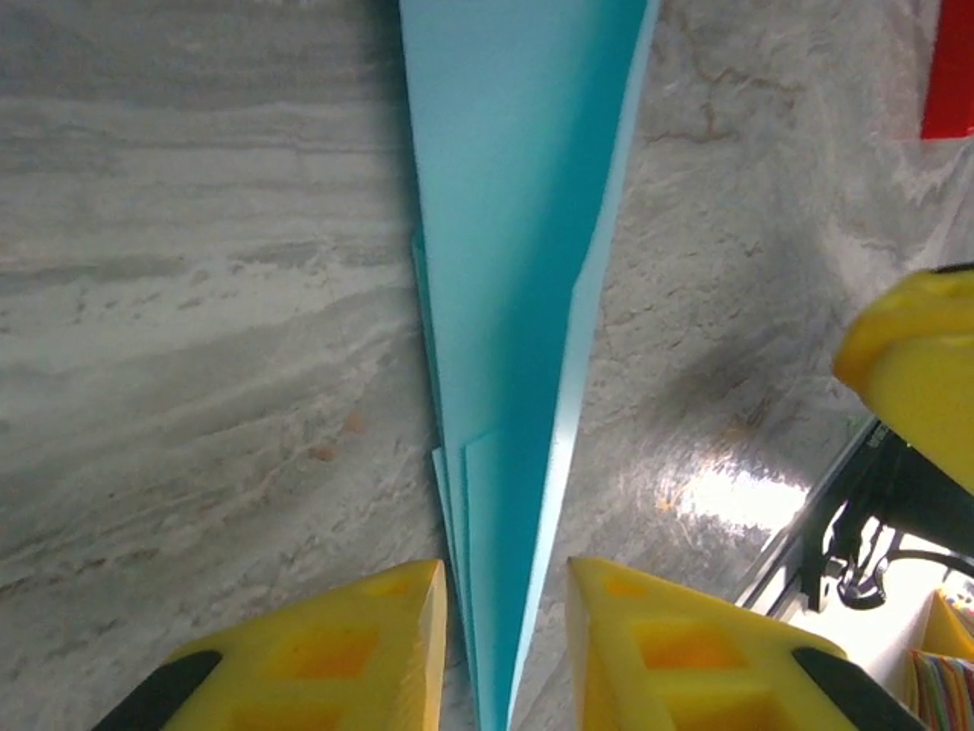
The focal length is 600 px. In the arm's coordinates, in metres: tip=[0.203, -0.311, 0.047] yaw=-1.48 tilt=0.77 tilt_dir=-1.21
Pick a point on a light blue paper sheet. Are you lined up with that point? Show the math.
Light blue paper sheet: at (522, 84)
Going straight down, the gripper lands at: (382, 511)
Offset right in the image ~ 0.033 m
Offset up in the image ~ 0.080 m
Image right, in the arm's axes = (cos(yaw), sin(yaw)) = (cos(-1.48), sin(-1.48)) = (0.091, -0.996)
Image up, in the arm's axes = (-sin(yaw), cos(yaw)) = (0.996, 0.091)
Move = offset right * image right + offset up * image up = 0.033 * (0.091, -0.996) + 0.080 * (0.996, 0.091) = (0.083, -0.026) m
Target = tip + move = (0.203, -0.311) + (0.083, -0.026) = (0.286, -0.337) m
Length of the move = sqrt(0.083**2 + (-0.026)**2) = 0.087 m
Lined up (within 0.02 m)? 0.087 >= 0.02, so no
